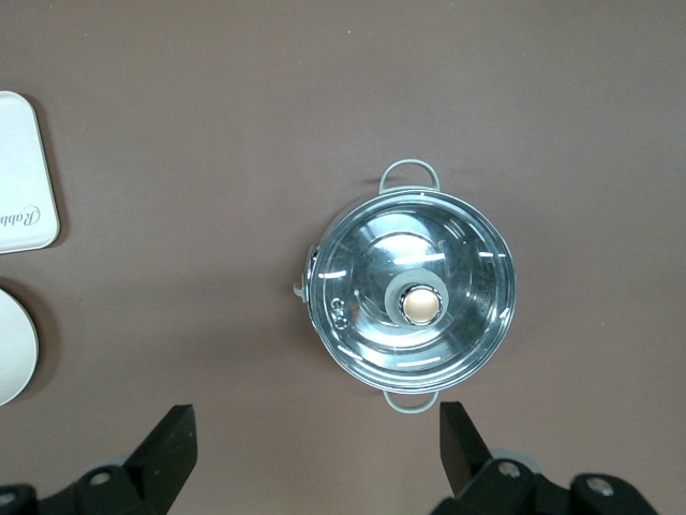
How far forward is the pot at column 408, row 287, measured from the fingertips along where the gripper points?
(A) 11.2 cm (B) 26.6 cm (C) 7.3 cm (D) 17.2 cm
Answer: (B) 26.6 cm
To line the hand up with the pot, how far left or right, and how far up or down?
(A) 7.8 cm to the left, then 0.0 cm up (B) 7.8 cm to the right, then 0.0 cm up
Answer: (B) 7.8 cm to the right, then 0.0 cm up
